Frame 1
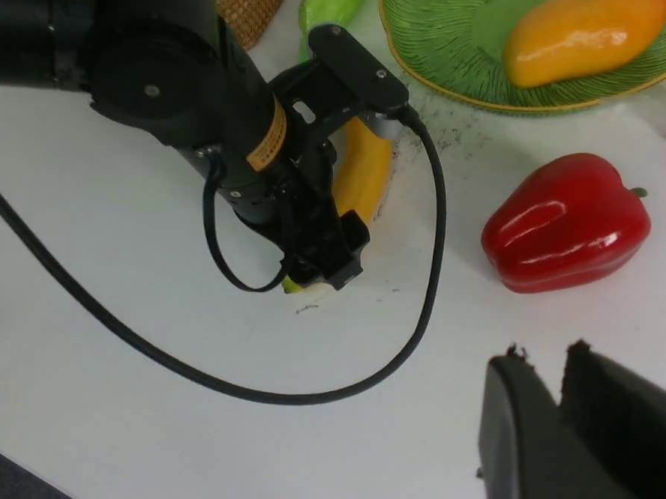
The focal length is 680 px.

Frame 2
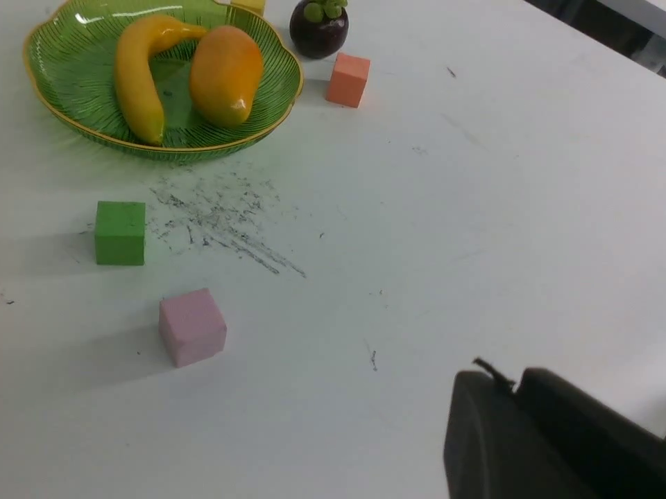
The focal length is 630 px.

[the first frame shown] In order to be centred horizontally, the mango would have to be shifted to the left.
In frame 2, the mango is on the left.
